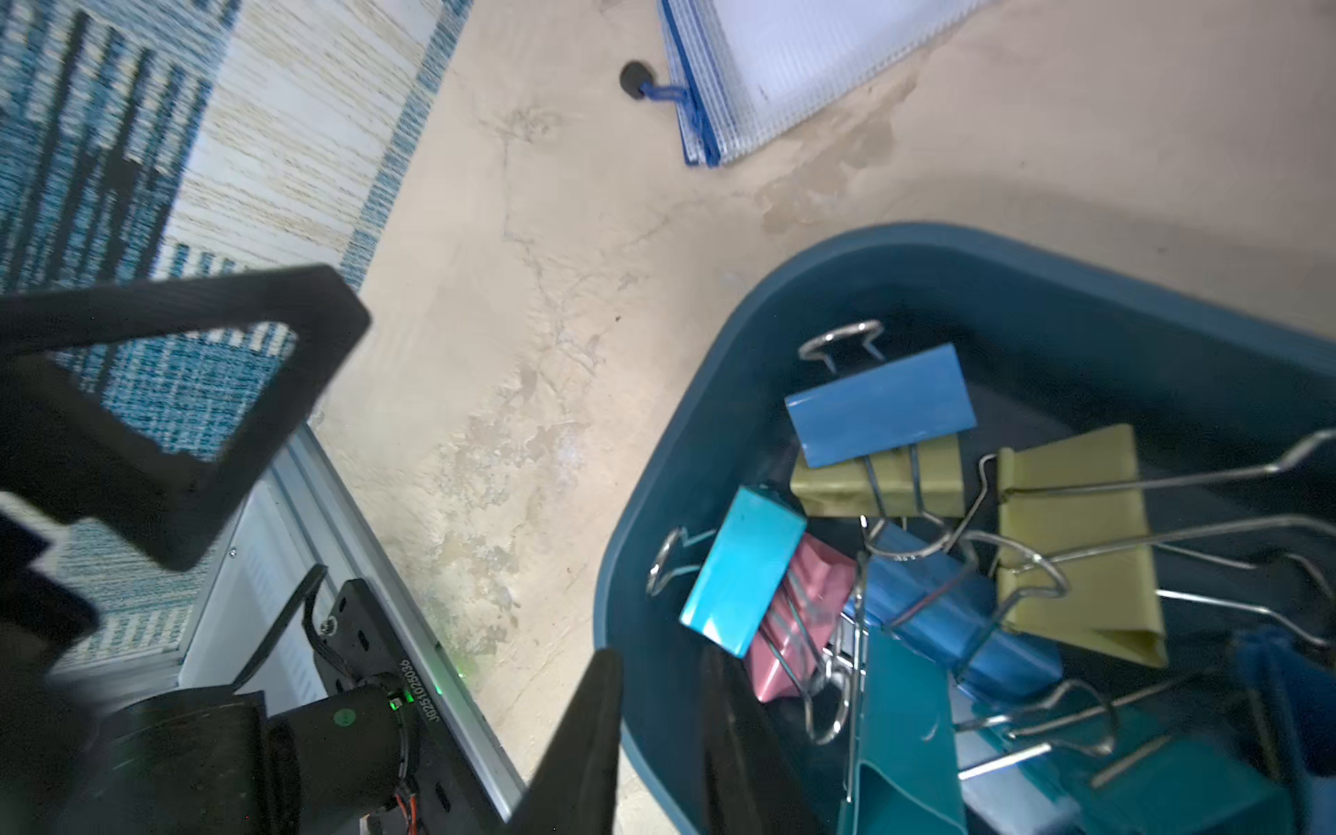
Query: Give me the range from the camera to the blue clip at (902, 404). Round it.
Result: 0.14 m or so.
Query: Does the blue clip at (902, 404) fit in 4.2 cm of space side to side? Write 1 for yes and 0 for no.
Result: 1
